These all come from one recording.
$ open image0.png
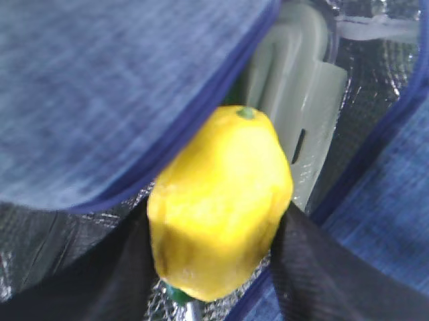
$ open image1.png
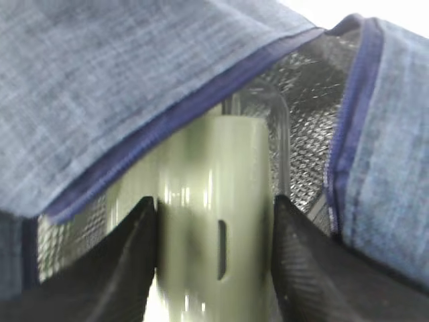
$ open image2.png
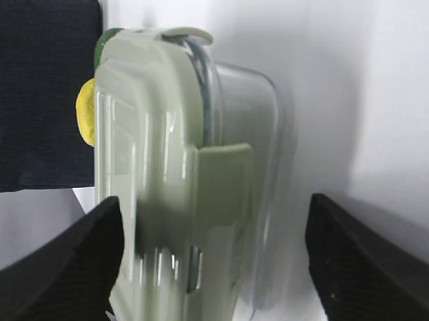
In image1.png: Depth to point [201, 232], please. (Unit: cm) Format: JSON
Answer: {"answer_cm": 9.0}
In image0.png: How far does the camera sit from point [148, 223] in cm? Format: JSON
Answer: {"answer_cm": 10.0}
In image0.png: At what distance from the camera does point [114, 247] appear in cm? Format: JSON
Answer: {"answer_cm": 8.3}
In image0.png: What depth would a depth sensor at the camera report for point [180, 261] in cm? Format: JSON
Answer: {"answer_cm": 9.9}
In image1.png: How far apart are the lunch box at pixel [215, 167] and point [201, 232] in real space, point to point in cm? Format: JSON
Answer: {"answer_cm": 1.8}
